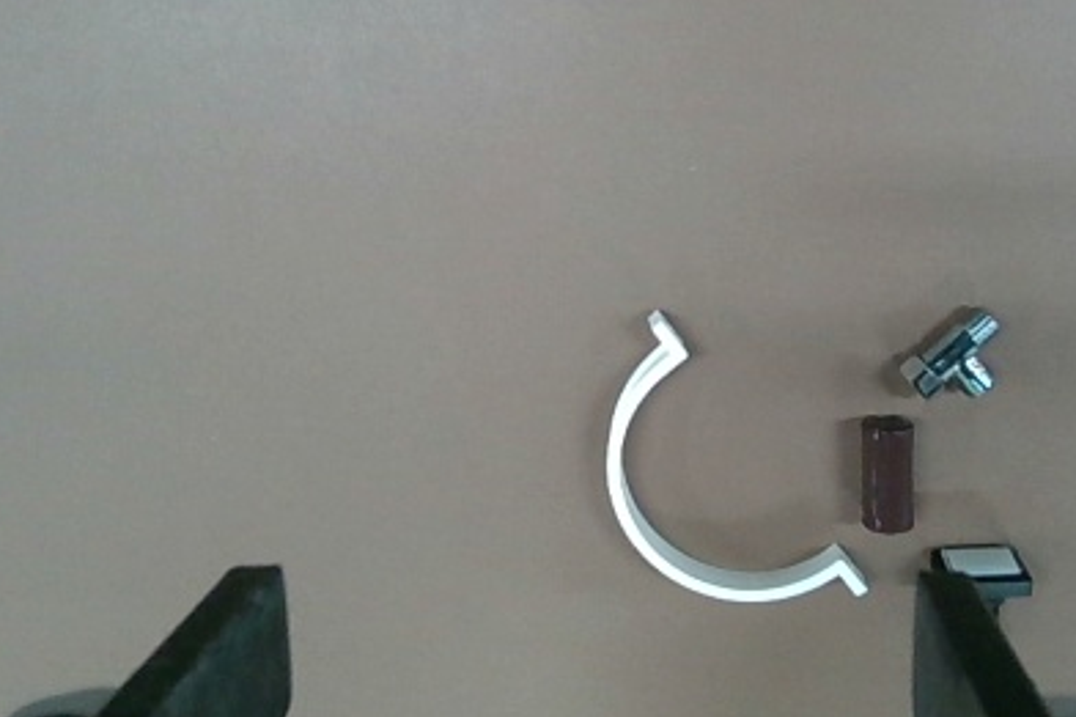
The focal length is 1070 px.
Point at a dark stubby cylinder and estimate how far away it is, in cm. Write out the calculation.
Pixel: (887, 435)
Opposite edges: (887, 416), (887, 534)
Size in the image = 534 - 416 = 118 px
True size: about 6.7 cm
Depth = focal length * true size / size in the image = 1070 * 6.7 / 118 = 60.8 cm
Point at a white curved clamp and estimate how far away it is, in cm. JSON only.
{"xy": [734, 586], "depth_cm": 61.0}
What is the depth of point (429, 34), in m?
0.581
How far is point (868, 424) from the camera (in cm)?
60.4
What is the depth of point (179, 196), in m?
0.592
